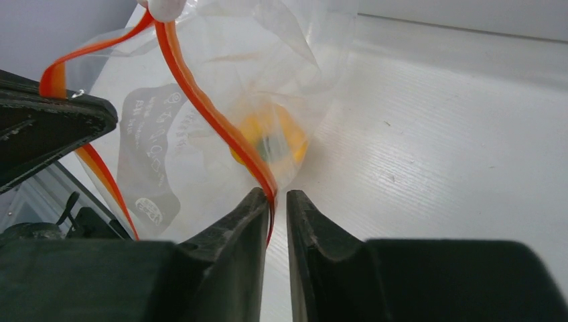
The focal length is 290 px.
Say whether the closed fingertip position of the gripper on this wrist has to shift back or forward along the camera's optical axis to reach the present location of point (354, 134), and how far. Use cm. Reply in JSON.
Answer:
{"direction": "forward", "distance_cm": 18.6}

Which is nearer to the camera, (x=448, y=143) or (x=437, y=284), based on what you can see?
(x=437, y=284)

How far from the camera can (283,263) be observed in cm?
33.9

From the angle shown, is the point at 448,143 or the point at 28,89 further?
the point at 448,143

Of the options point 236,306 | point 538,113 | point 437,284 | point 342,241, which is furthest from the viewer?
point 538,113

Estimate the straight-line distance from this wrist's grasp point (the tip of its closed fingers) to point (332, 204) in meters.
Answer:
0.193

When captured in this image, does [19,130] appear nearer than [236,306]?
No

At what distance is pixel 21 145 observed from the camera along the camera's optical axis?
6.09 inches

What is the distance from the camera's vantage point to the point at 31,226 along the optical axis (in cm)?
34.1

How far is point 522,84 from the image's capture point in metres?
0.281

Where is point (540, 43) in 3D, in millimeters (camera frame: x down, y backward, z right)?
(-115, -282, 255)

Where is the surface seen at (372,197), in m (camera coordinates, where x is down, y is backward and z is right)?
(0.041, -0.315, 0.099)

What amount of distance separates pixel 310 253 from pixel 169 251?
4.3 cm

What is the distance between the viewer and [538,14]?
0.253m

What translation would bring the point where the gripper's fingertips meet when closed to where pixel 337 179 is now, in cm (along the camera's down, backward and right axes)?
(0.4, -18.4, 6.6)

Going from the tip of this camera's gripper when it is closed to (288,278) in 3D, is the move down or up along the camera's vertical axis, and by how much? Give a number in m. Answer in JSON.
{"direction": "down", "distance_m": 0.119}

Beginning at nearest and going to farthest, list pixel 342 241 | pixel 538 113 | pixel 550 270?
pixel 342 241 → pixel 550 270 → pixel 538 113

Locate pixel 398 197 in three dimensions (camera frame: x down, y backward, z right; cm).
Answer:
(4.0, -30.5, 12.4)

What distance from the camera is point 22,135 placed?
0.152 m

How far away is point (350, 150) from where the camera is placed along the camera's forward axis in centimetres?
33.4

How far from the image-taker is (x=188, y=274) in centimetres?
3.5

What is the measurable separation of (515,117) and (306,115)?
0.701 feet

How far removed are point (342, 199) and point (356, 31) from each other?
208 millimetres

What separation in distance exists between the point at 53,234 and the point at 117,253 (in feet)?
1.368

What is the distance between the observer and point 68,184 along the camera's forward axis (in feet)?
1.662

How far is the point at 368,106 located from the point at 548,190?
0.602 ft

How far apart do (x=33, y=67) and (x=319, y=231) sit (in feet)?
2.021
